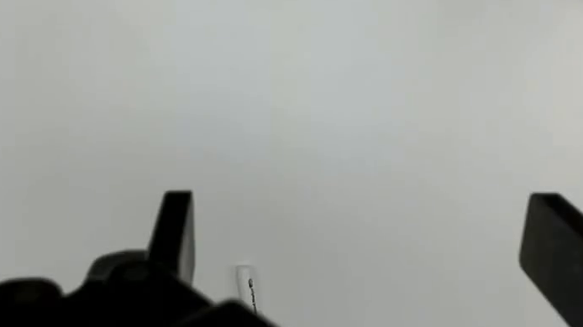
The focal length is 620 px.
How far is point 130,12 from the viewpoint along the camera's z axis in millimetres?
595

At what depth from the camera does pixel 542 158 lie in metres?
0.689

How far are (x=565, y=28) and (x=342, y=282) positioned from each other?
1.178 ft

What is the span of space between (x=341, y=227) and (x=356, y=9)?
0.229 m

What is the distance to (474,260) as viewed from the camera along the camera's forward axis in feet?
2.286

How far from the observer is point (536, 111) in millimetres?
679

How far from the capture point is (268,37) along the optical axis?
0.621 metres

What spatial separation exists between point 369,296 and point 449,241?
0.105 meters

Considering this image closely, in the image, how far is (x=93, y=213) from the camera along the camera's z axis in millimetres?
623

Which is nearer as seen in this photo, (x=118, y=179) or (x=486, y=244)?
(x=118, y=179)

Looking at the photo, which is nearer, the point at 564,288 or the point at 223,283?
the point at 564,288

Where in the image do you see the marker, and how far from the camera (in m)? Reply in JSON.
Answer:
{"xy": [249, 288], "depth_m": 0.659}

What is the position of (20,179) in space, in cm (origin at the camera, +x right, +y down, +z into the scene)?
(-27.4, 1.6, 60.6)

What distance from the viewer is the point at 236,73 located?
621mm

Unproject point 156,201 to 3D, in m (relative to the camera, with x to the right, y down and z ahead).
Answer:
(-0.140, 0.040, 0.631)

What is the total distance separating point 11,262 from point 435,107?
46.9 cm

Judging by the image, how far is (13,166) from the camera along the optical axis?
60.3 centimetres

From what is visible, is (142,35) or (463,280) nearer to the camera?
(142,35)
